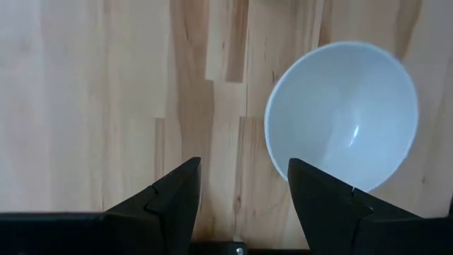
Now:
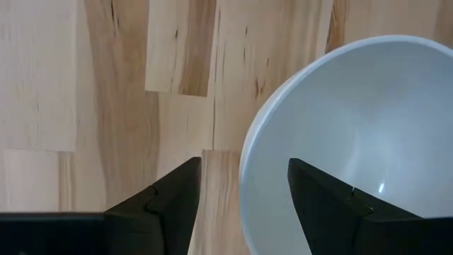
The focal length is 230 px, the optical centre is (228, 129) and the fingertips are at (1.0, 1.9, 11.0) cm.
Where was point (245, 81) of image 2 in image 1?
[266, 71]
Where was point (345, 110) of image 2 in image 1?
[330, 86]
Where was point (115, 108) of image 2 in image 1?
[188, 91]
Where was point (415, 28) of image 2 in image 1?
[377, 28]
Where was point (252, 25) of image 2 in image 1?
[269, 35]
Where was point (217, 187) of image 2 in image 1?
[249, 141]
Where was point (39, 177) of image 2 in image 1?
[145, 136]
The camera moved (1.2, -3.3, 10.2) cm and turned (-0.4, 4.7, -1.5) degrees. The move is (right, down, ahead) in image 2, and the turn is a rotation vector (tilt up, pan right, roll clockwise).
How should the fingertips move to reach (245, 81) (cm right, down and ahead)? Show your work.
In image 1: (266, 71)
Lens distortion: small
Without the rotation = (266, 71) rotated by (0.4, -4.7, 1.5) degrees = (248, 71)
Disparity in y = 71 − 81 = -10 px
Pixels from centre = 71 − 129 = -58 px
Depth = (focal length × move down − pixels from centre × move ahead) / disparity = (230 × (-3.3) − (-58) × 10.2) / (-10) = (-759 − (-591.6)) / (-10) = -167.4 / (-10) = 16.7 cm
Right of the camera = (x − centre x) × depth / focal length = (245 − 228) × 16.7 / 230 = 1.2 cm
Down from the camera = (y − centre y) × depth / focal length = (81 − 129) × 16.7 / 230 = -3.5 cm
From the fingertips = (right, down, depth) − fingertips = (1.2, -3.5, 16.7) − (1.0, 1.9, 11.0) = (0.2, -5.4, 5.7) cm
Between the fingers? no
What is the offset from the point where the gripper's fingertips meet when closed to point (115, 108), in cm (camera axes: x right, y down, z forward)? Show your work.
In image 1: (188, 91)
Lens distortion: small
Without the rotation = (188, 91) rotated by (0.4, -4.7, 1.5) degrees = (169, 87)
Disparity in x = 169 − 115 = 54 px
Pixels from centre = 169 − 228 = -59 px
Depth = (focal length × move right − pixels from centre × move ahead) / disparity = (230 × 1.2 − (-59) × 10.2) / 54 = (276 − (-601.8)) / 54 = 877.8 / 54 = 16.3 cm
Right of the camera = (x − centre x) × depth / focal length = (115 − 228) × 16.3 / 230 = -8.0 cm
Down from the camera = (y − centre y) × depth / focal length = (108 − 129) × 16.3 / 230 = -1.5 cm
From the fingertips = (right, down, depth) − fingertips = (-8.0, -1.5, 16.3) − (1.0, 1.9, 11.0) = (-9.0, -3.4, 5.3) cm
Between the fingers? no
